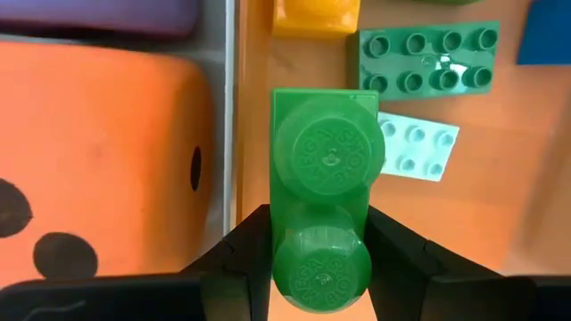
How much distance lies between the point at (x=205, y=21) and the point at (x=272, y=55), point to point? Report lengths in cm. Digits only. 3.6
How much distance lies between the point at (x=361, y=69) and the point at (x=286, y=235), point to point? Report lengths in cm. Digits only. 9.0
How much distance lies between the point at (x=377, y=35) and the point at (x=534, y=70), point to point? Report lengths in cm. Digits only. 9.6
